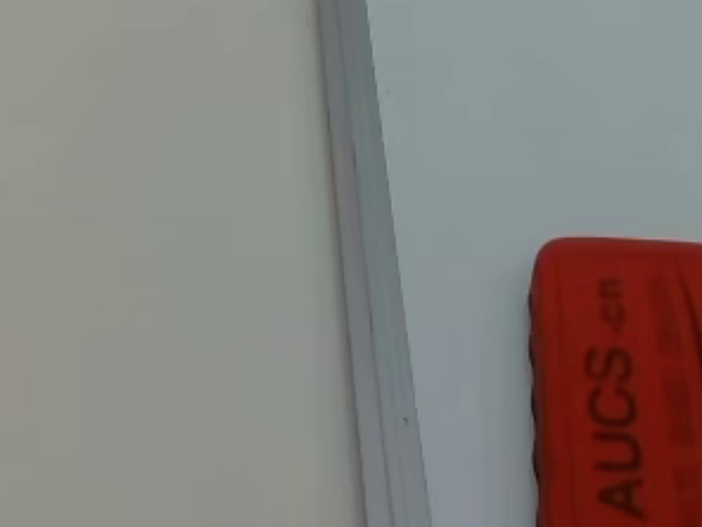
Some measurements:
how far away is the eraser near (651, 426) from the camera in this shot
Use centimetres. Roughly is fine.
about 38 cm
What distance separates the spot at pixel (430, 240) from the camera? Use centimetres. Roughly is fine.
about 45 cm
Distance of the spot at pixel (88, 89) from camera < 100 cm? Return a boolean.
true
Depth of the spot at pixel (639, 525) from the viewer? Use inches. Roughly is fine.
about 14 in
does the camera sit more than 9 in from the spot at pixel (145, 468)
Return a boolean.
true
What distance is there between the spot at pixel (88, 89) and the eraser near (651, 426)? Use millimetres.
about 223 mm
